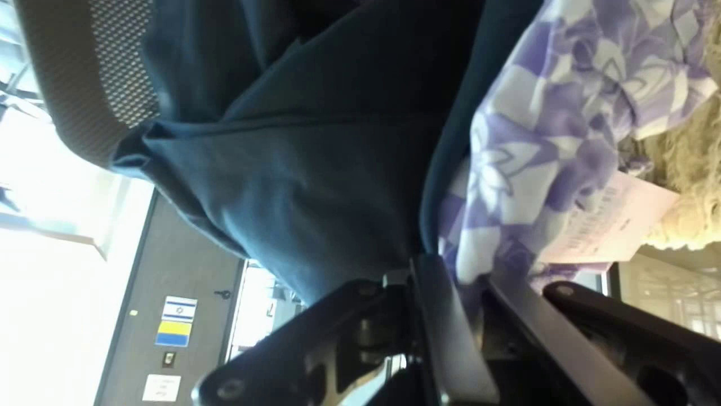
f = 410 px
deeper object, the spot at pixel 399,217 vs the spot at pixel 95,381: spot at pixel 95,381
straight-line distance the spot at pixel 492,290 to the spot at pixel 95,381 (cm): 434
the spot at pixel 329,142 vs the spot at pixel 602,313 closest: spot at pixel 602,313
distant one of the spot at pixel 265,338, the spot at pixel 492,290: spot at pixel 492,290
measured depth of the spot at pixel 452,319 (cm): 10
